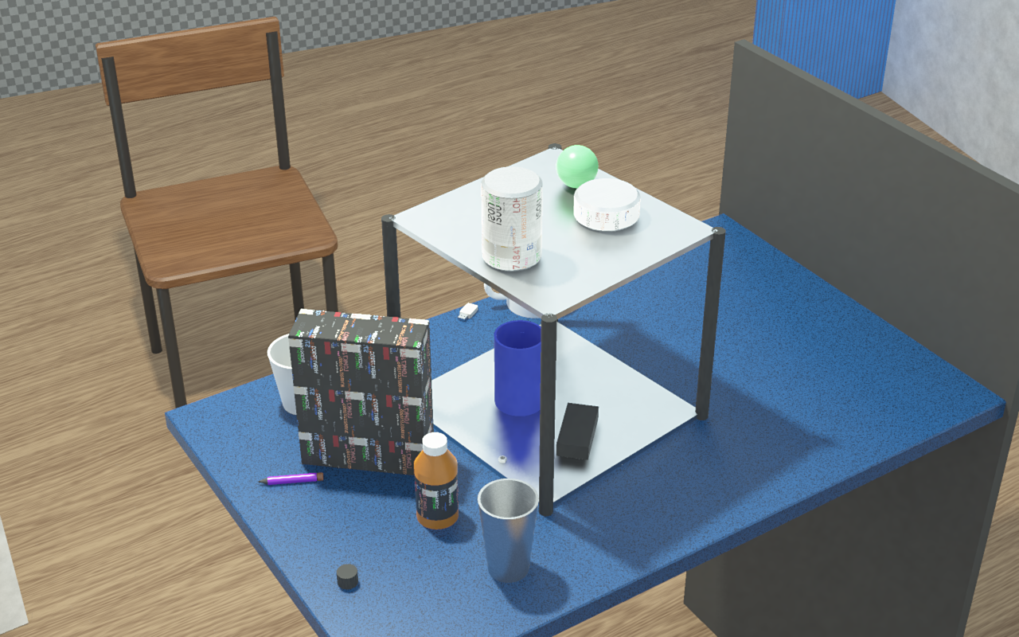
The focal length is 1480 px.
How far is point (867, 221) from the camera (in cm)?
222.2
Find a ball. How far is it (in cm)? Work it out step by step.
Location: (576, 166)
Edge pixels: (558, 175), (595, 155)
Size in pixels = sqrt((595 - 558)**2 + (175 - 155)**2) = 42 px
Physical size ~ 5.5 cm
Depth = focal length * physical size / size in pixels = 1480 * 5.5 / 42 = 193.8 cm
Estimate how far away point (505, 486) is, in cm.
178.4
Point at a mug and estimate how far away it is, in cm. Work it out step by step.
Location: (517, 367)
Edge pixels: (517, 320), (517, 416)
Size in pixels = 416 - 320 = 96 px
Physical size ~ 13.2 cm
Depth = focal length * physical size / size in pixels = 1480 * 13.2 / 96 = 203.5 cm
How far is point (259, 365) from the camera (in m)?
3.755
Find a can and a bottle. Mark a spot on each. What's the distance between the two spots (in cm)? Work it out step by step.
Can: pixel (607, 205), depth ~ 187.6 cm
Bottle: pixel (436, 483), depth ~ 183.1 cm
Gap in the image plane ~ 41.0 cm
Depth gap = 187.6 - 183.1 = 4.5 cm
Straight-line distance = sqrt(gap in the image plane**2 + depth gap**2) = sqrt(41.0**2 + 4.5**2) = 41.2 cm
